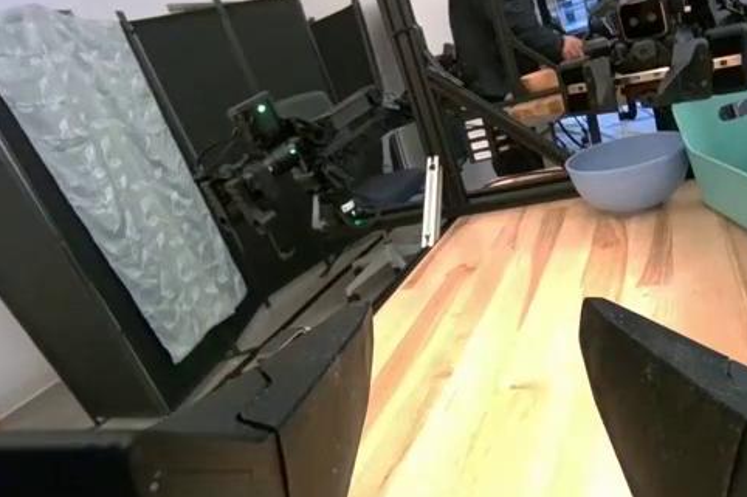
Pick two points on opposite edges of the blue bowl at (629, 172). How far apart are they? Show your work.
True size ~ 12.6 cm
Edge pixels: (577, 188), (687, 160)
Apparent size = sqrt((687 - 577)**2 + (188 - 160)**2) = 114 px
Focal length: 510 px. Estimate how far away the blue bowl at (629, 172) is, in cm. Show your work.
Depth = focal length * true size / apparent size = 510 * 12.6 / 114 = 56.4 cm
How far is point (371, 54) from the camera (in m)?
3.62
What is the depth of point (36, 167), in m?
1.88
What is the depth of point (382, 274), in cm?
289.7
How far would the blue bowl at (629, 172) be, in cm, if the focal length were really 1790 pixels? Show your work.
Depth = focal length * true size / apparent size = 1790 * 12.6 / 114 = 197.8 cm
